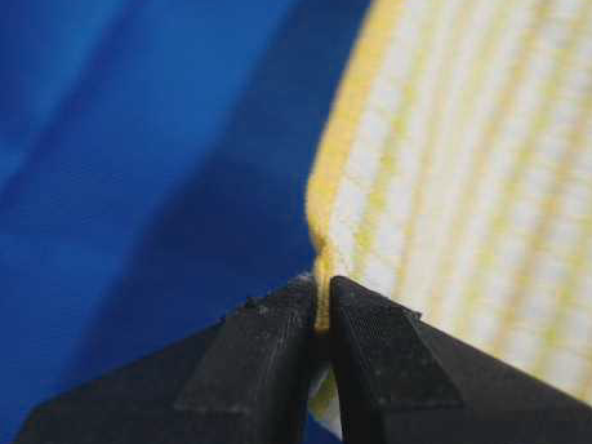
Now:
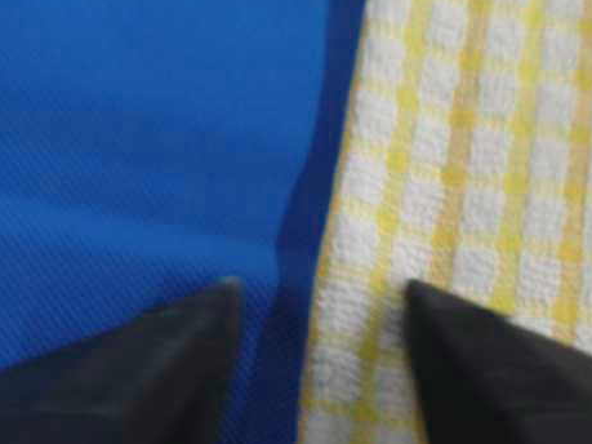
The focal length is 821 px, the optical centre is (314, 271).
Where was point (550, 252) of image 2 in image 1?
out of view
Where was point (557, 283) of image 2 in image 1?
out of view
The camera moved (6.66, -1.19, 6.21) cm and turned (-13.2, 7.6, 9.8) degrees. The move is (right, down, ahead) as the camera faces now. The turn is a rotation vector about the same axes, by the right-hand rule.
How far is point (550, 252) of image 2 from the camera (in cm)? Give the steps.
Same point in image 1: out of view, so can't triangulate
Depth ≈ 17.0 cm
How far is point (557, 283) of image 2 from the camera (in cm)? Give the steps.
Same point in image 1: out of view, so can't triangulate
Depth ≈ 17.0 cm
